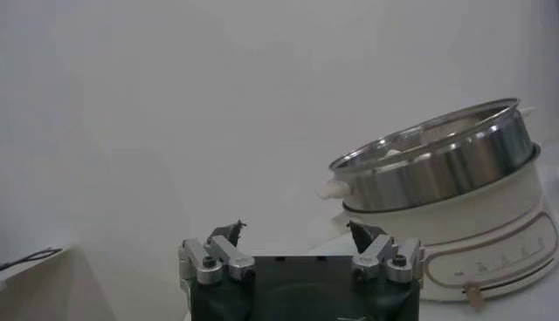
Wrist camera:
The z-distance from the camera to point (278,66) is 0.724 m.
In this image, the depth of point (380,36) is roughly 0.772 m.
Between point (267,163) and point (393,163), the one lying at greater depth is point (267,163).
